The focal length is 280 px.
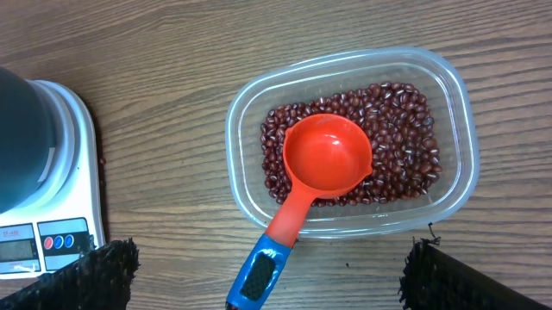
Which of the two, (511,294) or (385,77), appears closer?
(511,294)

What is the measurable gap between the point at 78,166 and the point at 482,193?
384 millimetres

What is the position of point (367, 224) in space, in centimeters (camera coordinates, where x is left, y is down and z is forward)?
(-6.1, 4.6, 18.0)

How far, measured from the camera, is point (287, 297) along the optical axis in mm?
258

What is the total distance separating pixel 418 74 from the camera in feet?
0.614

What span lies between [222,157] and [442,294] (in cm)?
22.9

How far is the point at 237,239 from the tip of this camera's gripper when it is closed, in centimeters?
18.8

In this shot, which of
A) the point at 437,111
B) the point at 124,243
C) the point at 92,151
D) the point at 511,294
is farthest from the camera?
the point at 92,151

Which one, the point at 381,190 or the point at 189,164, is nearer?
the point at 381,190

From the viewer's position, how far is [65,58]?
33.9cm

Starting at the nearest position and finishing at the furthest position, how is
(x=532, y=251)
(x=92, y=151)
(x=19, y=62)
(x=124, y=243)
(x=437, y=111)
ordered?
(x=124, y=243)
(x=437, y=111)
(x=532, y=251)
(x=92, y=151)
(x=19, y=62)

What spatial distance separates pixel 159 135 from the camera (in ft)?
0.985

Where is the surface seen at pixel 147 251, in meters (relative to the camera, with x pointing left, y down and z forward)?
(0.134, 0.104, 0.296)

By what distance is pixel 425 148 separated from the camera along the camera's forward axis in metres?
0.197

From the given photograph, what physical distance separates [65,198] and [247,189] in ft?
0.741

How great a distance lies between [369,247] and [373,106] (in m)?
0.122

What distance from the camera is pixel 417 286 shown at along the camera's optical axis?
0.089 meters

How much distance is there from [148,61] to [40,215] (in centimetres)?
20.8

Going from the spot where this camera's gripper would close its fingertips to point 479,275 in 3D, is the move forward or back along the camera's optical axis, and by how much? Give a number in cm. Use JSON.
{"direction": "back", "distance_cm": 2.6}

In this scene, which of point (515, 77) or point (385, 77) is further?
point (515, 77)

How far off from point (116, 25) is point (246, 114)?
0.232 m

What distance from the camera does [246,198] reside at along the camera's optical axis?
0.199 m

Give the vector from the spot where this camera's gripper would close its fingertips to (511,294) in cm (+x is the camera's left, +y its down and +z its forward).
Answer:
(-5.2, -0.4, -3.4)

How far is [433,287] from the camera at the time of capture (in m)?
0.081

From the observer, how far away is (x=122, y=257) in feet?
0.283

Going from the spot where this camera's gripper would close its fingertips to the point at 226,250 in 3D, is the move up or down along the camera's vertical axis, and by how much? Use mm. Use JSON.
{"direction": "down", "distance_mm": 60}

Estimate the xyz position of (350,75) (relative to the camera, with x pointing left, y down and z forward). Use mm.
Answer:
(-54, -55, 197)
